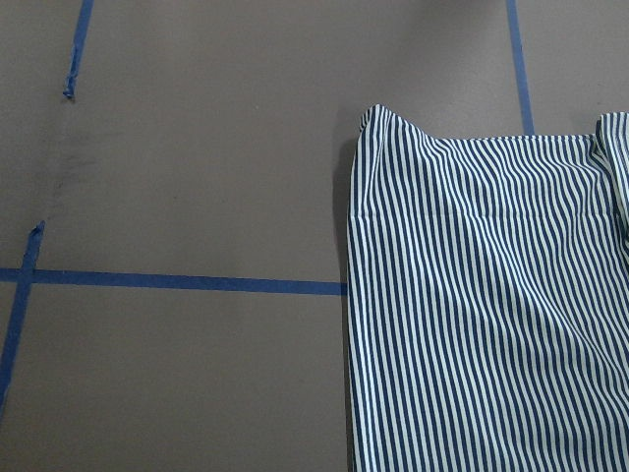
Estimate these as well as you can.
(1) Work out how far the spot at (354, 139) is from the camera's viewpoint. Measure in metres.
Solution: 0.391 m
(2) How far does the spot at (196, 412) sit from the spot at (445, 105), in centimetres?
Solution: 32.5 cm
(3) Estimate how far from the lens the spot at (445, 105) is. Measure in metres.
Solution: 0.409 m
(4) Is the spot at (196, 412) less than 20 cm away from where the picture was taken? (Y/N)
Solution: N
